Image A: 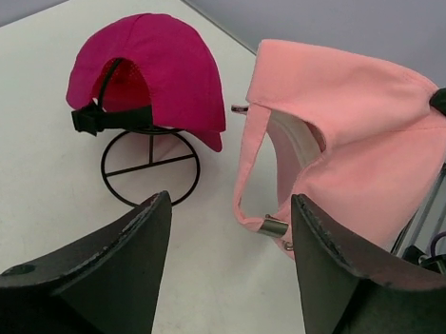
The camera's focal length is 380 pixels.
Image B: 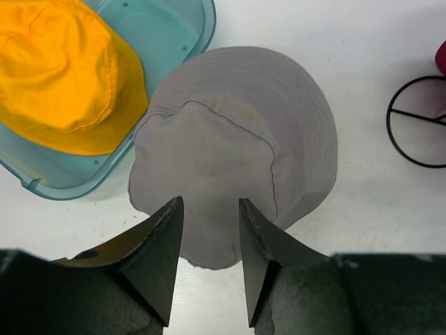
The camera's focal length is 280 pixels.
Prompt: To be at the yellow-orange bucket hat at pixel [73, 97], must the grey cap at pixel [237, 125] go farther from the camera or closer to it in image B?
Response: farther

